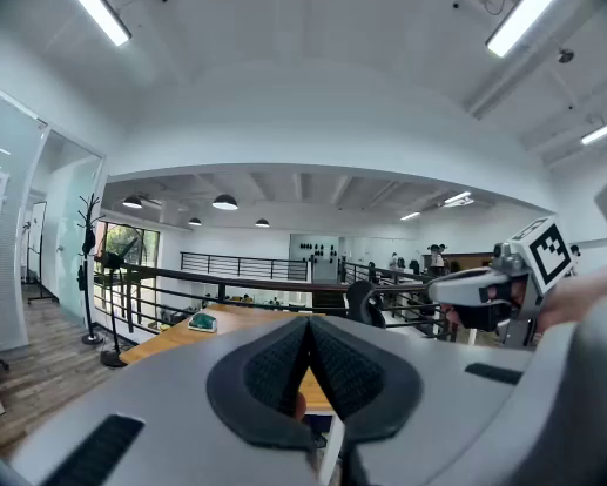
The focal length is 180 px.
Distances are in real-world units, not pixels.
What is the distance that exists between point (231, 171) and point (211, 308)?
4.564 feet

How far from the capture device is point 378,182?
491.3 centimetres

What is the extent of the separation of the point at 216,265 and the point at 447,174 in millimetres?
7812

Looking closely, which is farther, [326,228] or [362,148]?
[326,228]

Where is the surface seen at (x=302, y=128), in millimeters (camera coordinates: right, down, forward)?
(-16, -1185, 1631)

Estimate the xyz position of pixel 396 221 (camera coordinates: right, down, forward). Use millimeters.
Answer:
(4014, -915, 7106)

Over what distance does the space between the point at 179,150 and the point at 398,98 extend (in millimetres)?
2710

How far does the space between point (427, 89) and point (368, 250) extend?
20.305ft

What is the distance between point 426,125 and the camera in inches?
64.19

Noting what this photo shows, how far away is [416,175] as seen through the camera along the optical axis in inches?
62.85

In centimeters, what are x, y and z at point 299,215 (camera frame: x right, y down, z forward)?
(-14.7, -112.4, 713.5)

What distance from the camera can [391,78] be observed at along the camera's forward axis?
5.304 feet

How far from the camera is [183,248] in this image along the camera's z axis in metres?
7.04

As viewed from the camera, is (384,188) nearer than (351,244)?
Yes

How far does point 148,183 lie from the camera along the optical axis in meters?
4.24

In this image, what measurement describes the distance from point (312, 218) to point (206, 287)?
513.3cm

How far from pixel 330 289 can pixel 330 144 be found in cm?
143.7

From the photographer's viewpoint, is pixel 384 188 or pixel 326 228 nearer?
pixel 384 188

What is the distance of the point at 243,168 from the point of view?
5.629 feet

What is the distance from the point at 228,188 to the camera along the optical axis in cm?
566.6

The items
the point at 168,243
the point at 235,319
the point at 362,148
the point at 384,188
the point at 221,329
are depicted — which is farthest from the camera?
the point at 168,243

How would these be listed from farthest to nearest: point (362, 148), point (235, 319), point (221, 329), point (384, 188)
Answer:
point (384, 188), point (362, 148), point (235, 319), point (221, 329)

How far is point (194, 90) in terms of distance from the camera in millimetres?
1695
